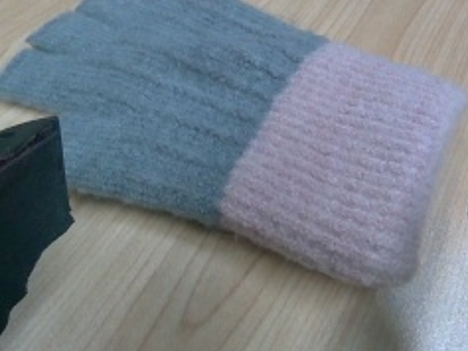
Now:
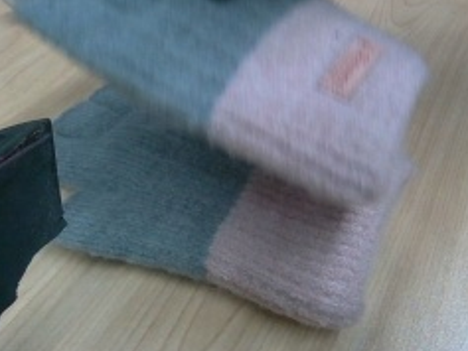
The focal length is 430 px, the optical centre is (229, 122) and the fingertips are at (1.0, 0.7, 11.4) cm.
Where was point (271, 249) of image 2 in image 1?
[302, 191]
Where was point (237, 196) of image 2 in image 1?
[259, 126]
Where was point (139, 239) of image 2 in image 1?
[138, 175]
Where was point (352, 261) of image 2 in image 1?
[405, 209]
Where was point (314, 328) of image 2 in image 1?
[352, 285]
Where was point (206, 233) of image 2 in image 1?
[220, 170]
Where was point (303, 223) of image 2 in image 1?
[342, 161]
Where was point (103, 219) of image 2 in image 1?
[94, 150]
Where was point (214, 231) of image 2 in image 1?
[230, 168]
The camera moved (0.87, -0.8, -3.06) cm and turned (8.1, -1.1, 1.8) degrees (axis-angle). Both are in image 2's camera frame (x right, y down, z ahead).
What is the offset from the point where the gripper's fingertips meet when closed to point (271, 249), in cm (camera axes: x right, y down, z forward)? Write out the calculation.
Same point in image 1: (302, 191)
Lens distortion: small
Without the rotation = (302, 191) rotated by (-8.1, 1.1, -1.8) degrees = (316, 253)
Shift in x = 316 - 271 = 45 px
Pixels from centre = 316 - 229 = 87 px
Depth = (focal length · move right - pixels from centre · move ahead) / shift = (430 · 0.87 - 87 · (-3.06)) / 45 = (374.1 - (-266.22)) / 45 = 640.32 / 45 = 14.2 cm
Right of the camera = (x - centre x) · depth / focal length = (271 - 229) · 14.2 / 430 = 1.4 cm
Down from the camera = (y - centre y) · depth / focal length = (249 - 122) · 14.2 / 430 = 4.2 cm
From the fingertips = (right, down, depth) - fingertips = (1.4, 4.2, 14.2) - (1.0, 0.7, 11.4) = (0.4, 3.5, 2.8) cm
Between the fingers? no
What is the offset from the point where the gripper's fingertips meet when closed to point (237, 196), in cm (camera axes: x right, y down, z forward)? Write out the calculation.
Same point in image 1: (259, 126)
Lens distortion: small
Without the rotation = (259, 126) rotated by (-8.1, 1.1, -1.8) degrees = (269, 186)
Shift in x = 269 - 237 = 32 px
Pixels from centre = 269 - 229 = 40 px
Depth = (focal length · move right - pixels from centre · move ahead) / shift = (430 · 0.87 - 40 · (-3.06)) / 32 = (374.1 - (-122.4)) / 32 = 496.5 / 32 = 15.5 cm
Right of the camera = (x - centre x) · depth / focal length = (237 - 229) · 15.5 / 430 = 0.3 cm
Down from the camera = (y - centre y) · depth / focal length = (196 - 122) · 15.5 / 430 = 2.7 cm
From the fingertips = (right, down, depth) - fingertips = (0.3, 2.7, 15.5) - (1.0, 0.7, 11.4) = (-0.7, 2.0, 4.1) cm
Between the fingers? no
